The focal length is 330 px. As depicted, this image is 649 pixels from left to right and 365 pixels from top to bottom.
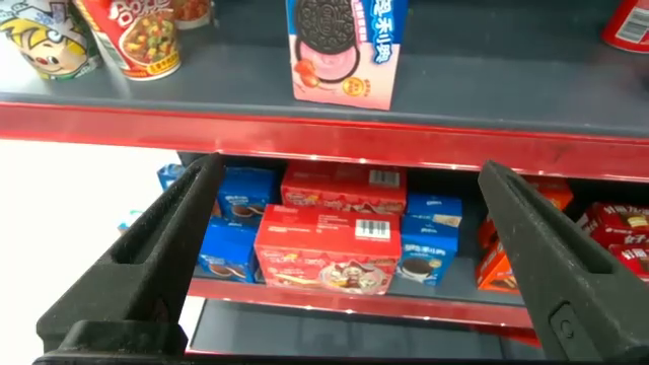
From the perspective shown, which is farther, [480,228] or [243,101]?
[480,228]

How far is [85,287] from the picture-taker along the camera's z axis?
71mm

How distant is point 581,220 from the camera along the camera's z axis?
64.5 cm

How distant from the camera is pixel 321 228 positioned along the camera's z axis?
608mm

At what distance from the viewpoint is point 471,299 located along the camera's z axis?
630 mm

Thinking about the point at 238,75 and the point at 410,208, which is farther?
the point at 410,208

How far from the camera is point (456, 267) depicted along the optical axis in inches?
26.29

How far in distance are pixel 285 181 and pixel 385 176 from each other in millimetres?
195

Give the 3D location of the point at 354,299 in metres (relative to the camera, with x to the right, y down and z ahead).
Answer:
(0.060, 0.221, 0.642)

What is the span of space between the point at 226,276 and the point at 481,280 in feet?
1.636

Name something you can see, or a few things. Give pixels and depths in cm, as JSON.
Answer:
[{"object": "blue cookie box", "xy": [345, 51], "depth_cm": 30.4}]

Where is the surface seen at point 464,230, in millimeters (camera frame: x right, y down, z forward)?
(307, 96, 711)

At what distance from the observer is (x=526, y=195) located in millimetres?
111

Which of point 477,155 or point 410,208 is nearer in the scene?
point 477,155

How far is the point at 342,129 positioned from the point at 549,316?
266 millimetres

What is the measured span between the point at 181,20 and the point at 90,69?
5.11 inches

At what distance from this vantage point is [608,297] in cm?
7.6

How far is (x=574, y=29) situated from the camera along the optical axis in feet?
1.411
